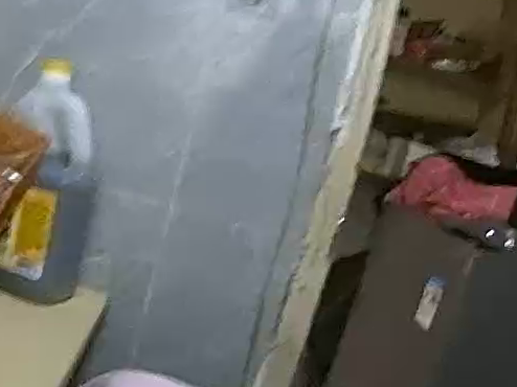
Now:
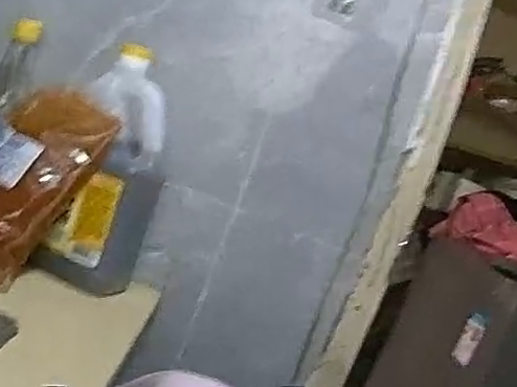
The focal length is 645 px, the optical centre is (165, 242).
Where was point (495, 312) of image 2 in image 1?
[452, 274]
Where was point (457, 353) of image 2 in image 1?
[419, 318]
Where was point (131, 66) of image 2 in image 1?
[53, 81]
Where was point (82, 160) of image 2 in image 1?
[14, 178]
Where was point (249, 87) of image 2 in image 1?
[172, 87]
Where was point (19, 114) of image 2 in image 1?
out of view
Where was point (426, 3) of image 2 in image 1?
out of view
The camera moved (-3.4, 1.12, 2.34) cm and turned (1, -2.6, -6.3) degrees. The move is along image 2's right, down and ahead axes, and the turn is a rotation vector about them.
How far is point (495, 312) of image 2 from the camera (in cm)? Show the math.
In image 1: (452, 274)
Lens distortion: too large to triangulate
Depth ≈ 110.3 cm
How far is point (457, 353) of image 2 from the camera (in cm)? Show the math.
In image 1: (419, 318)
Lens distortion: too large to triangulate
Depth ≈ 118.8 cm
